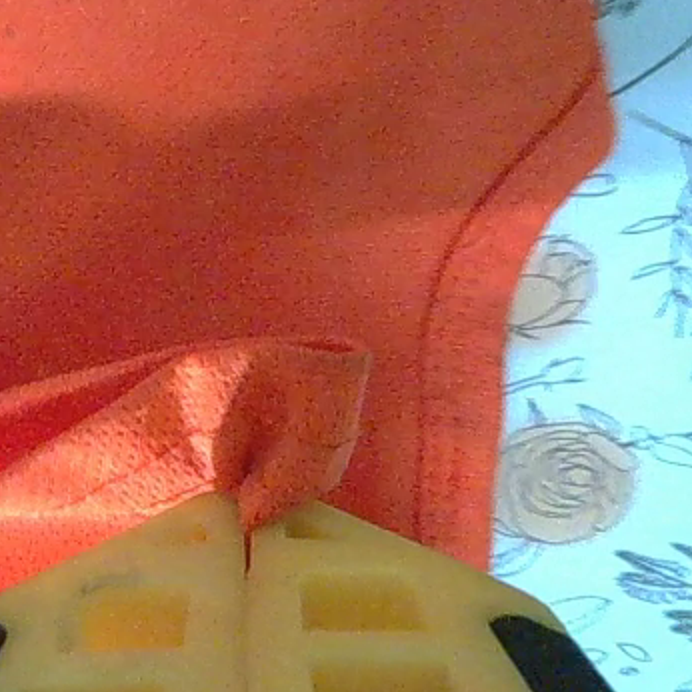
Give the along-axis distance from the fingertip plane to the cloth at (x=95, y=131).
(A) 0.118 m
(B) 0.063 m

(B)

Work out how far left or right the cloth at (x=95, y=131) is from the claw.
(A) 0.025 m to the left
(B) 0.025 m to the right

(A)

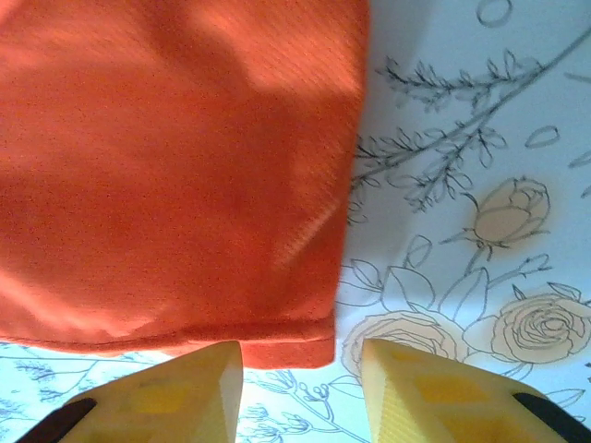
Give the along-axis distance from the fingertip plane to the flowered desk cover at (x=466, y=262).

0.015 m

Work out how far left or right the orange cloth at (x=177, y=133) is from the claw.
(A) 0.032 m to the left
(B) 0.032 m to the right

(A)

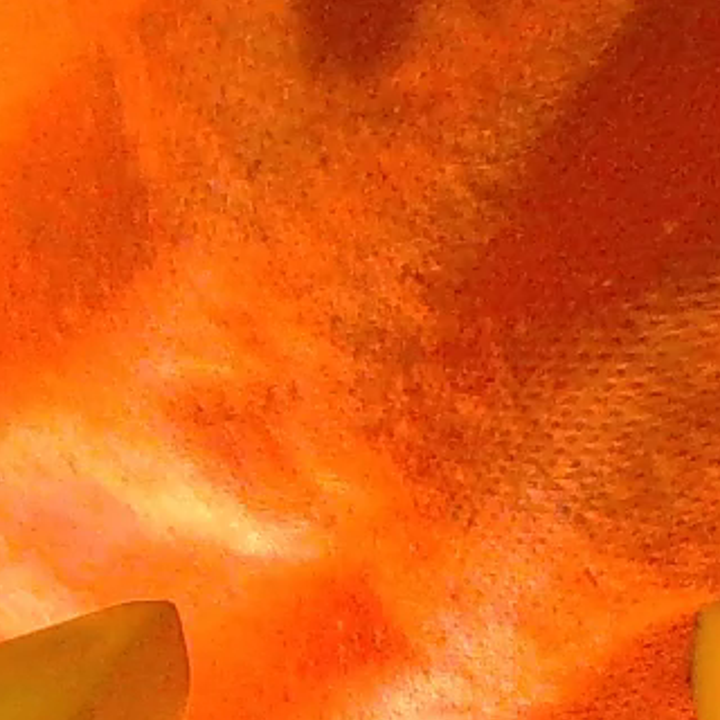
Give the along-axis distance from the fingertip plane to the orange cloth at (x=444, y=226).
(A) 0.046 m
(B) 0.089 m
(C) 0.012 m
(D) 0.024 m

(C)

